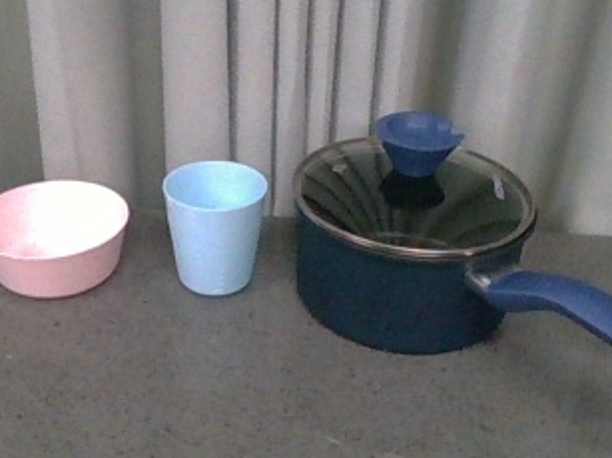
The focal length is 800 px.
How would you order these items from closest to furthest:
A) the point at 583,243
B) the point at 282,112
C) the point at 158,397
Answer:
1. the point at 158,397
2. the point at 282,112
3. the point at 583,243

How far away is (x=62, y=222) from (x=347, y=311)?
0.262m

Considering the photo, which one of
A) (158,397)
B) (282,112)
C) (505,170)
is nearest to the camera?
(158,397)

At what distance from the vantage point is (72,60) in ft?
2.025

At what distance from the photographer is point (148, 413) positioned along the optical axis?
483 mm

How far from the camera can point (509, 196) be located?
572 mm

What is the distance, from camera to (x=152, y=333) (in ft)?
1.812

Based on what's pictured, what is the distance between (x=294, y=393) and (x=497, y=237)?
16.7 centimetres

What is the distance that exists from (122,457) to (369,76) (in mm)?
344

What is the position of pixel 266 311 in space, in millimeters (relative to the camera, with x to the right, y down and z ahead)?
(-30, 61, 585)

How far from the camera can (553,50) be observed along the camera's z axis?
65.2cm

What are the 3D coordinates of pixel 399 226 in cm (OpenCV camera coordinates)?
(6.2, -0.2, 54.3)

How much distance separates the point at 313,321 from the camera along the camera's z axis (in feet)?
1.890

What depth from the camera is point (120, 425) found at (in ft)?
1.552

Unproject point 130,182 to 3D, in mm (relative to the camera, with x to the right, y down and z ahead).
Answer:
(-158, -42, 704)

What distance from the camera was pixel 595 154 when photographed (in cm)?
69.0

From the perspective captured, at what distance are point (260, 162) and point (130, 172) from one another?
12.2 cm

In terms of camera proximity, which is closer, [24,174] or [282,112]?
[282,112]

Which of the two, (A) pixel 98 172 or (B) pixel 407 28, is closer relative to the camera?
(B) pixel 407 28

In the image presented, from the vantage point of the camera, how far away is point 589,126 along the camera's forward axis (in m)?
0.687

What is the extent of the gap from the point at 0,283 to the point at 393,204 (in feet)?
0.971

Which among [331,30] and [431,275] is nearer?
[431,275]

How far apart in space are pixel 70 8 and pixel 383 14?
0.240 meters
